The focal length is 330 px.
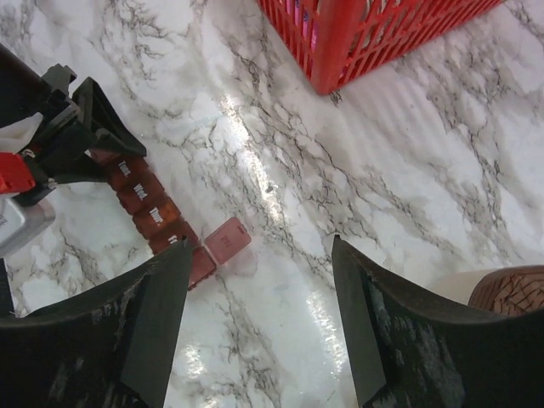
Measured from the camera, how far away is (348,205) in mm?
339

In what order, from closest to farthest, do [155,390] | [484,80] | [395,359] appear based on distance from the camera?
[395,359], [155,390], [484,80]

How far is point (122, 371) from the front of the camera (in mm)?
83

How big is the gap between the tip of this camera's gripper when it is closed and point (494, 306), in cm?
16.4

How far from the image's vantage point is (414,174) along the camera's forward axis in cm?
34.5

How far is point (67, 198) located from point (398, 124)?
0.357 meters

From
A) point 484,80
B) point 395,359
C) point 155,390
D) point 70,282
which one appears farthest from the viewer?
point 484,80

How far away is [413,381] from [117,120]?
0.317m

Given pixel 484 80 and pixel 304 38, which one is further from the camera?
pixel 484 80

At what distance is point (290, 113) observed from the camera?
0.361m

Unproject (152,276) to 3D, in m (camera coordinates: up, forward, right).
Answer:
(-0.022, 0.103, -0.038)

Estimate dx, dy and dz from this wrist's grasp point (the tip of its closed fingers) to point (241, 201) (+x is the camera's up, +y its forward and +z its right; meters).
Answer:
(0.024, 0.191, -0.027)

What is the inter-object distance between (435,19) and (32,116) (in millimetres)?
345

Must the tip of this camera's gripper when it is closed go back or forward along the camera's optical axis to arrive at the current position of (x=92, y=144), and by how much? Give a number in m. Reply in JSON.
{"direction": "forward", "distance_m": 0.070}

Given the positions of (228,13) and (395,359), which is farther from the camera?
(228,13)

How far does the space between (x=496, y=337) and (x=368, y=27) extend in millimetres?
265

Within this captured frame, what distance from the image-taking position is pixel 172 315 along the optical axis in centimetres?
12.2

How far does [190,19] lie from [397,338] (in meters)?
0.420

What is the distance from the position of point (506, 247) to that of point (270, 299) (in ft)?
0.783

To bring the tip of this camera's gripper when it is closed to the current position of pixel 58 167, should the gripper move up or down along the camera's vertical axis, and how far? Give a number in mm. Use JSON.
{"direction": "up", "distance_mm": 46}

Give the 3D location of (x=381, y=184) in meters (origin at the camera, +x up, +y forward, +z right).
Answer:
(0.022, 0.343, 0.110)

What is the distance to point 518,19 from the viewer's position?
1.261 ft

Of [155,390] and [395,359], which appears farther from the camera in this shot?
[155,390]

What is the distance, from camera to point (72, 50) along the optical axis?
1.250 ft

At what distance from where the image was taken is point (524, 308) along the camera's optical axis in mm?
208

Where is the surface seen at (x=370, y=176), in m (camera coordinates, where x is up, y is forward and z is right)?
(0.030, 0.345, 0.099)

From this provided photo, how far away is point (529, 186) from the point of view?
341mm
